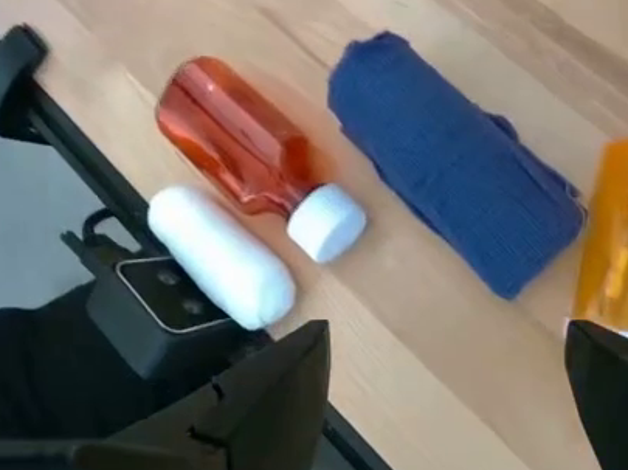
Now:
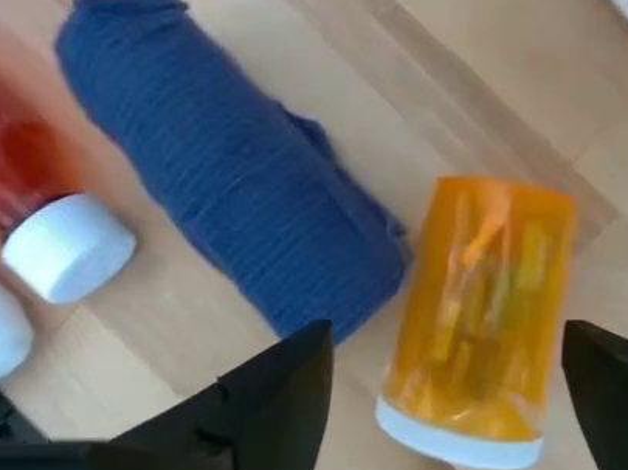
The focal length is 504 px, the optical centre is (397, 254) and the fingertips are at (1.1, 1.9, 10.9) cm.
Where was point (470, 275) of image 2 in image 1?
out of view
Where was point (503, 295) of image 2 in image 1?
out of view
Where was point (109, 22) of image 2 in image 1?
[367, 57]
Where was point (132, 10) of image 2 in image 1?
[381, 48]
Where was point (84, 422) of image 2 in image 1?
[335, 351]
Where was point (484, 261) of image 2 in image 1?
out of view
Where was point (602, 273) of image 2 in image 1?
out of view
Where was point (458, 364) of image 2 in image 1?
out of view
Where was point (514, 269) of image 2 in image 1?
out of view
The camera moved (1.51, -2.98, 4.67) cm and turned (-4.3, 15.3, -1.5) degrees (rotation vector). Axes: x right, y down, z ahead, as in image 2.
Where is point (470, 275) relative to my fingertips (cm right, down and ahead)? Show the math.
In image 1: out of view, so can't triangulate
Depth by eye ~ 13.3 cm
Right of the camera = (x - centre x) * depth / focal length = (470 - 397) * 13.3 / 504 = 1.9 cm
Down from the camera = (y - centre y) * depth / focal length = (275 - 254) * 13.3 / 504 = 0.6 cm
From the fingertips = (right, down, depth) - fingertips = (1.9, 0.6, 13.3) - (1.1, 1.9, 10.9) = (0.8, -1.3, 2.4) cm
Between the fingers? no
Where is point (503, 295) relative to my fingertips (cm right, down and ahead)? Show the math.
In image 1: out of view, so can't triangulate
Depth by eye ~ 13.2 cm
Right of the camera = (x - centre x) * depth / focal length = (503 - 397) * 13.2 / 504 = 2.8 cm
Down from the camera = (y - centre y) * depth / focal length = (295 - 254) * 13.2 / 504 = 1.1 cm
From the fingertips = (right, down, depth) - fingertips = (2.8, 1.1, 13.2) - (1.1, 1.9, 10.9) = (1.7, -0.8, 2.3) cm
Between the fingers? no
